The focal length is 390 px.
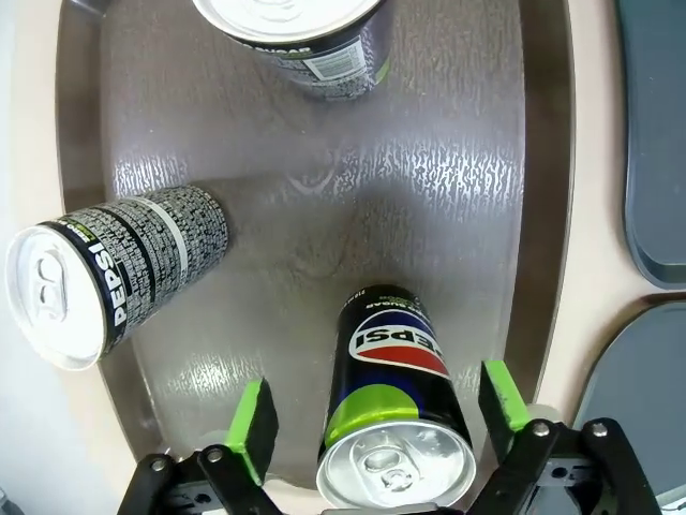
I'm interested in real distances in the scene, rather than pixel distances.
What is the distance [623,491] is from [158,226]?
0.173 metres

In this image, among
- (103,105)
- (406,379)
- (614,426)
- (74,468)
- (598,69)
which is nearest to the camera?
(614,426)

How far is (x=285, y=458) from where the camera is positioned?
0.875 ft

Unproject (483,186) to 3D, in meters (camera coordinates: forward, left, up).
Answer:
(0.195, -0.075, 0.041)

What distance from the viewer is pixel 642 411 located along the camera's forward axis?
0.234m

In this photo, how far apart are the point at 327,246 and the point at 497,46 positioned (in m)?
0.144

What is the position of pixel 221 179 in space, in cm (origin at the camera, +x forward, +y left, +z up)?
(20.5, 6.7, 4.6)

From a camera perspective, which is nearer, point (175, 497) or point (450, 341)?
point (175, 497)

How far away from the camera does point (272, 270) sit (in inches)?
8.61

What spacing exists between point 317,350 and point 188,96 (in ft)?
0.550

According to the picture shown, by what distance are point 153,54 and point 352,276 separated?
175 millimetres

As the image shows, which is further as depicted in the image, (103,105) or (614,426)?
(103,105)

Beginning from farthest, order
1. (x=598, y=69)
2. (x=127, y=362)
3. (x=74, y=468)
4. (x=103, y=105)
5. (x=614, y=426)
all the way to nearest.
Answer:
(x=74, y=468) > (x=127, y=362) > (x=103, y=105) > (x=598, y=69) > (x=614, y=426)

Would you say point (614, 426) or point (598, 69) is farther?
point (598, 69)

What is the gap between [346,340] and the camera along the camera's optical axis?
0.533 feet

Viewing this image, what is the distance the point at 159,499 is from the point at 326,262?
0.497 ft

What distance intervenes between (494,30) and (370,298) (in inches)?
6.26

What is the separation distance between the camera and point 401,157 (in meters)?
0.194

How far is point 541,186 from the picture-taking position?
0.188 meters

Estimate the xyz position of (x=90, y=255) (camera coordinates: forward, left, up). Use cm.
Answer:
(10.2, 7.7, 0.2)

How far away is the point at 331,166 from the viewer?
198 mm

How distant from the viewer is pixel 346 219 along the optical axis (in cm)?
20.6

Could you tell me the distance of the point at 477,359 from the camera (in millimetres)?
227
